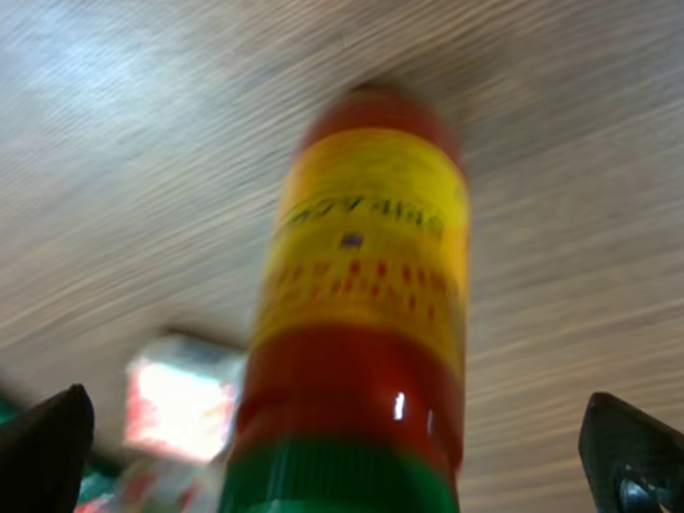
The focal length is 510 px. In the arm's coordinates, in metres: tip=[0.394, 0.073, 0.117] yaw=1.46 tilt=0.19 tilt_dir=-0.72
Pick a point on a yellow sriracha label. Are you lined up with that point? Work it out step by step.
Yellow sriracha label: at (367, 257)
Going straight down, the gripper lands at: (336, 408)
Offset right in the image ≈ 0.003 m
Offset up in the image ≈ 0.007 m
Image right, in the arm's axes = (cos(yaw), sin(yaw)) = (cos(1.46), sin(1.46)) = (0.111, 0.994)
Image up, in the arm's axes = (-sin(yaw), cos(yaw)) = (-0.994, 0.111)
Move = offset right × image right + offset up × image up = 0.003 × (0.111, 0.994) + 0.007 × (-0.994, 0.111) = (-0.007, 0.004) m
Goal = tip + move = (0.394, 0.073) + (-0.007, 0.004) = (0.387, 0.077) m
Length of the move = √((-0.007)² + 0.004²) = 0.008 m
Lined up (within 0.02 m)? 0.008 < 0.02, so yes
